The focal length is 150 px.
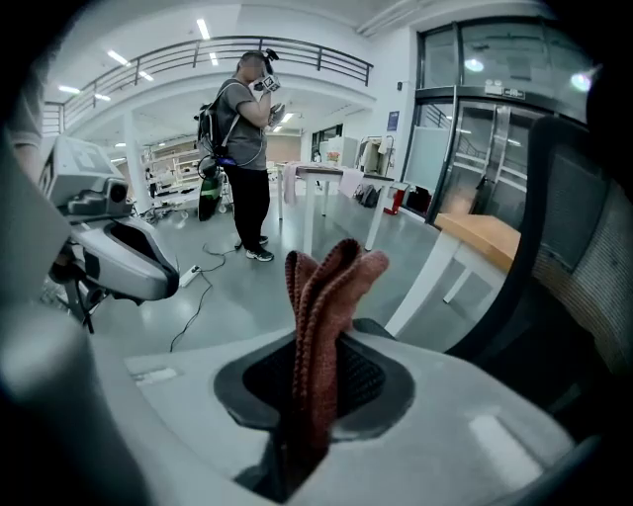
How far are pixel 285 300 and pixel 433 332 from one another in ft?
3.342

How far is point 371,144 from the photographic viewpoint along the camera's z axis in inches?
98.65

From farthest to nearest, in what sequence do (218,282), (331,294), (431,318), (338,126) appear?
(338,126)
(218,282)
(431,318)
(331,294)

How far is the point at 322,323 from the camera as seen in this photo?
0.085m

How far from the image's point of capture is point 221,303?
88.3 cm

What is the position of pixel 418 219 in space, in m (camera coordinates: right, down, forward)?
(2.041, -0.736, 2.643)

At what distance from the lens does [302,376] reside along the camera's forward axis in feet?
0.266

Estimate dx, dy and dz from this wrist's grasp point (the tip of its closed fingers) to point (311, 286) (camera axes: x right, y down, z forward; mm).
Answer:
(3, -34, -13)

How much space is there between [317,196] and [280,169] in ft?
6.424

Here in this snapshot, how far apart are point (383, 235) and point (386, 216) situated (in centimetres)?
87.3

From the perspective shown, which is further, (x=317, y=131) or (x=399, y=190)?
(x=317, y=131)

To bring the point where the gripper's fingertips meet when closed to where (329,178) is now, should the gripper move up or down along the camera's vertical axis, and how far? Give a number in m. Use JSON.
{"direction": "up", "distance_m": 0.564}

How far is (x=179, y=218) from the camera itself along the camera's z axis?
2.003 metres

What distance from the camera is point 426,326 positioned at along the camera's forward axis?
0.818 meters

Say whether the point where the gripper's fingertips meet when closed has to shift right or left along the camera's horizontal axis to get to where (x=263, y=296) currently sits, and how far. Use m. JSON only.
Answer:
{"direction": "left", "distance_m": 0.364}

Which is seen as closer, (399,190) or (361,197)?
(399,190)

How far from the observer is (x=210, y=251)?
1.343 meters

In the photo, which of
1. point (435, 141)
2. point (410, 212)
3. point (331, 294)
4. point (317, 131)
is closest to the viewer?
point (331, 294)

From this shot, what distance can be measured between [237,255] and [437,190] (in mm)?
3237

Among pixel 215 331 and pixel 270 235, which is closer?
pixel 215 331

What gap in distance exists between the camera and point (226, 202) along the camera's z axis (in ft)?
7.731

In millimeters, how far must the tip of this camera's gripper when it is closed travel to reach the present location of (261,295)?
980

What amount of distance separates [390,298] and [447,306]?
1.699 feet

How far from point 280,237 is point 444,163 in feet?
9.694

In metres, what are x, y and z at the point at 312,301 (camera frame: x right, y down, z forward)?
(-0.004, 0.029, 0.092)

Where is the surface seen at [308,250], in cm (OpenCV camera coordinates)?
(-7.9, -4.7, 122.1)

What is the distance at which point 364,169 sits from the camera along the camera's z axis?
2817mm
